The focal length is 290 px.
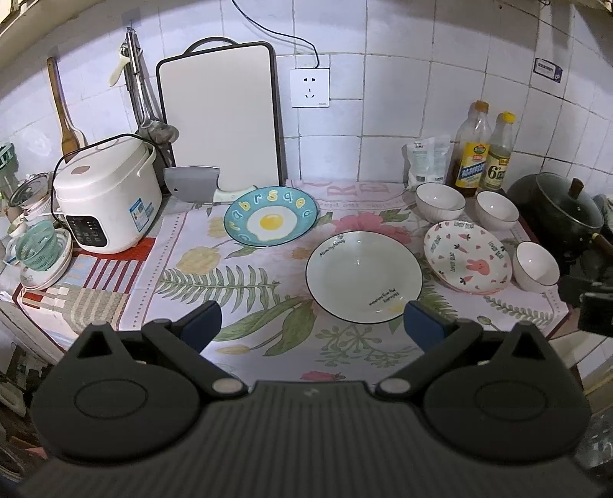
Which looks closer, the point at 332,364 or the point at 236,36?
the point at 332,364

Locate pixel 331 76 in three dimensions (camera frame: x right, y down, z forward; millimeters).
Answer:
(47, -343, 541)

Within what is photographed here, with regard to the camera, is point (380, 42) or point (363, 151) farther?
point (363, 151)

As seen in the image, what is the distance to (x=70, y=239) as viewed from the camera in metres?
0.535

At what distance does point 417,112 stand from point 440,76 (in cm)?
10.6

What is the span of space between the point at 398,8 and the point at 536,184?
0.545 m

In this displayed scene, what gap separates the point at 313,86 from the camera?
0.555 metres

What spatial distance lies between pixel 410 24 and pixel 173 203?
0.698 meters

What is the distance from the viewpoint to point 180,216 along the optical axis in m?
0.631

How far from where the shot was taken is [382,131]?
2.061 ft

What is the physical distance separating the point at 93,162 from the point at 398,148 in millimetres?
703

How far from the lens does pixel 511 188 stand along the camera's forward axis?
0.704m

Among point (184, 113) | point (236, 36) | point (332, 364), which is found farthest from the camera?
point (184, 113)

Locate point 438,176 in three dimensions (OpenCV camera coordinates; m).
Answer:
(0.319, -0.152, 0.651)

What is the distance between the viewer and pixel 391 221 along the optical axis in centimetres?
60.5

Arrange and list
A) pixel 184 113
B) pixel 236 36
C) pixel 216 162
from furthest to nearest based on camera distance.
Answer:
1. pixel 216 162
2. pixel 184 113
3. pixel 236 36

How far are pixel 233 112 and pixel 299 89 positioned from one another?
15.0 cm

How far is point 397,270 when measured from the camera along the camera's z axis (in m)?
0.494

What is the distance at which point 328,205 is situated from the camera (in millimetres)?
651

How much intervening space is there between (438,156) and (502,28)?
0.382m

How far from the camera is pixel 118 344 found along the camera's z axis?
6.8cm

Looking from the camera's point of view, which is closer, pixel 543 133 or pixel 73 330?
pixel 73 330

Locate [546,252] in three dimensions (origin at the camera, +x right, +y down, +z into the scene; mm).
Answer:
(492, 32, 444)
